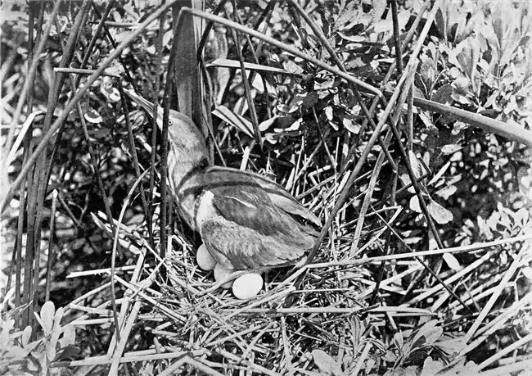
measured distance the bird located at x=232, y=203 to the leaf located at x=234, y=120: 10.7 cm
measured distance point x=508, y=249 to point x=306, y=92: 28.1 cm
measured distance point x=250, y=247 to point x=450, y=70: 28.8 cm
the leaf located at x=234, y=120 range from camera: 97.7 cm
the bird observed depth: 91.8 cm
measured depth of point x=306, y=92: 96.0 cm
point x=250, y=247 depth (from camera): 90.4 cm
